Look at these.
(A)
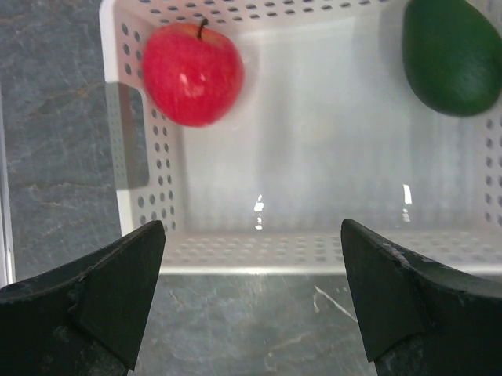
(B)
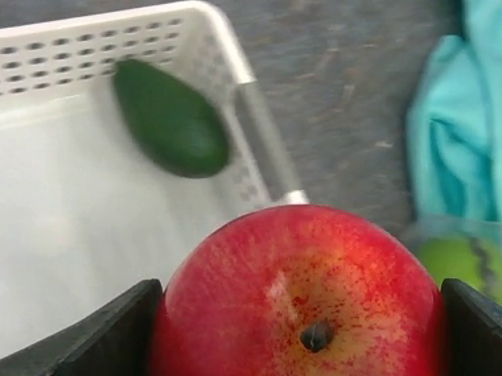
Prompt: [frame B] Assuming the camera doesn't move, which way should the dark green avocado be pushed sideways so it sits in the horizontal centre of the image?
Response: right

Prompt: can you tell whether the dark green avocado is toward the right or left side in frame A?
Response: right

